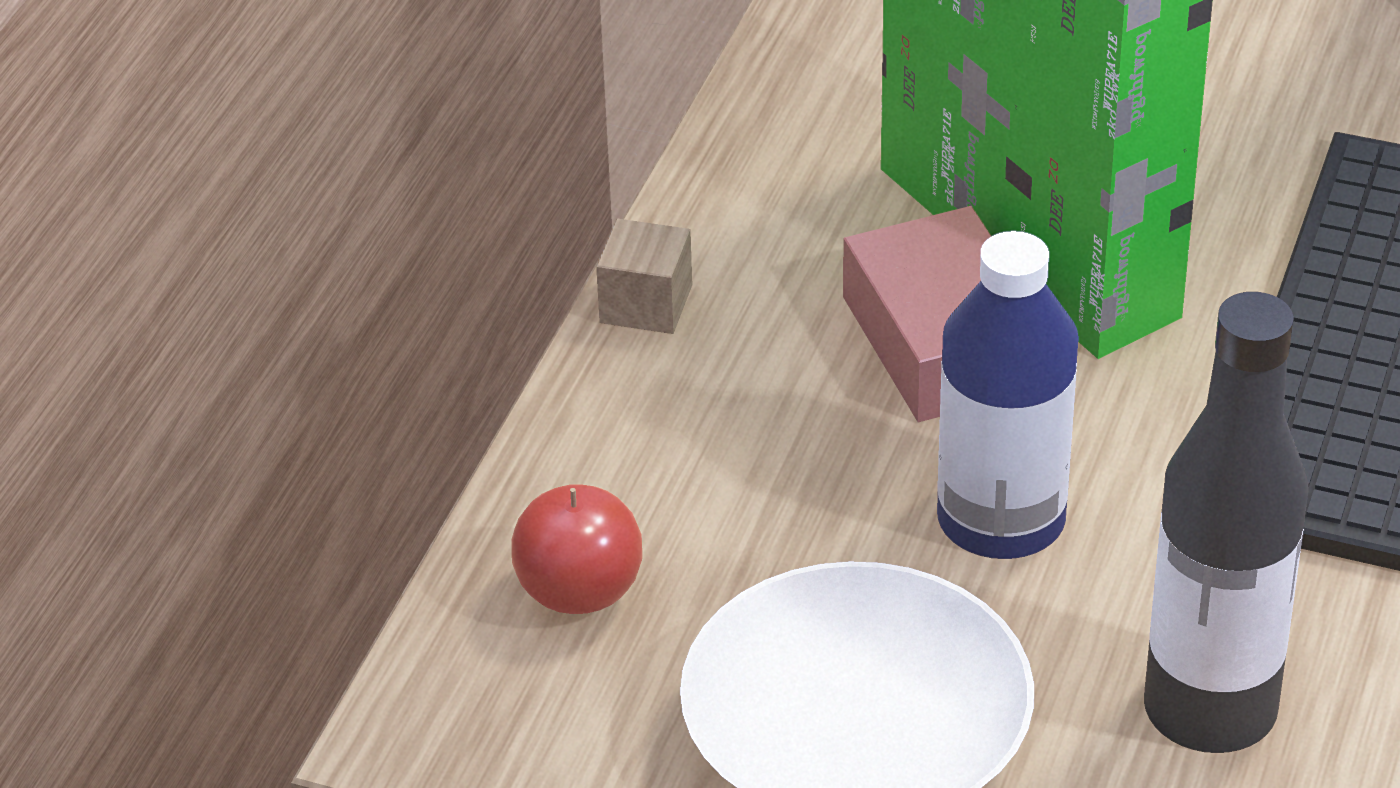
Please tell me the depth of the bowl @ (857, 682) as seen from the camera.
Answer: approx. 1.53m
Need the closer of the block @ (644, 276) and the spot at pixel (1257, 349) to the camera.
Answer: the spot at pixel (1257, 349)
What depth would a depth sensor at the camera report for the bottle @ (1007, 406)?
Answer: approx. 1.53m
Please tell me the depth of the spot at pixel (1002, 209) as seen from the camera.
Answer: approx. 1.71m
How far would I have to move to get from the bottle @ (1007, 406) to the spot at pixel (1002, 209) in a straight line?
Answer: approx. 0.21m
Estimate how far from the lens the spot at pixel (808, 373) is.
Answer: approx. 1.69m
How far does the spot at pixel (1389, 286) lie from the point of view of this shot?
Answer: approx. 1.70m
